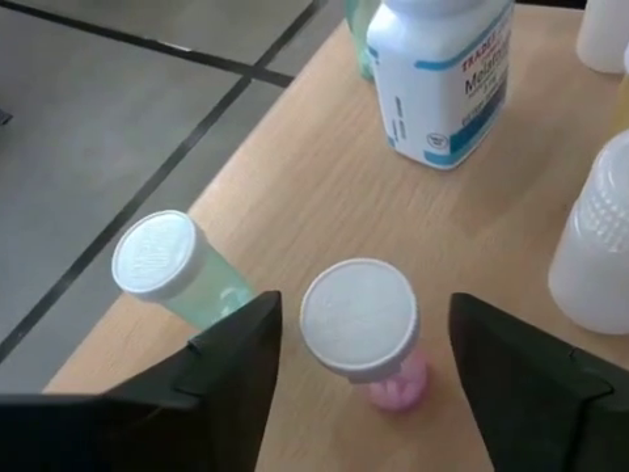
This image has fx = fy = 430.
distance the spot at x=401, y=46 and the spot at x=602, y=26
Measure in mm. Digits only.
93
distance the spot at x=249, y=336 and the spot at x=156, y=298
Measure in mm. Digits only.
52
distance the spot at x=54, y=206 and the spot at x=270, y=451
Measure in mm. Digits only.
2071
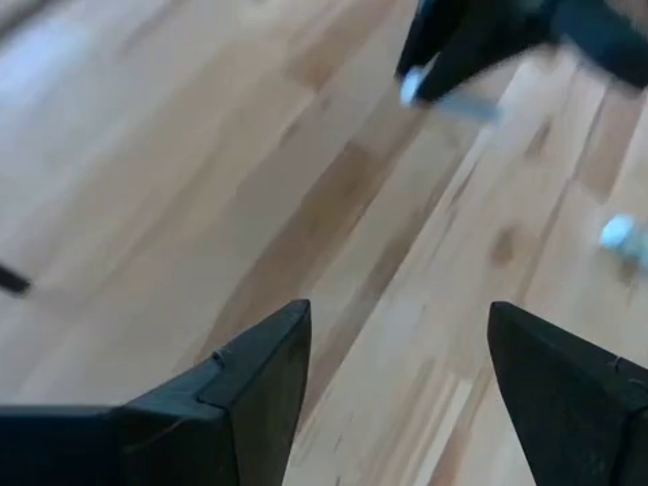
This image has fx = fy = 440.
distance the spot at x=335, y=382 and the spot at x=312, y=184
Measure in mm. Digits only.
146
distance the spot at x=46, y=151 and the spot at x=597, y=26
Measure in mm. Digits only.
345
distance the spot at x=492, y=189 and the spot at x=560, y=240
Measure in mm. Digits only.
72
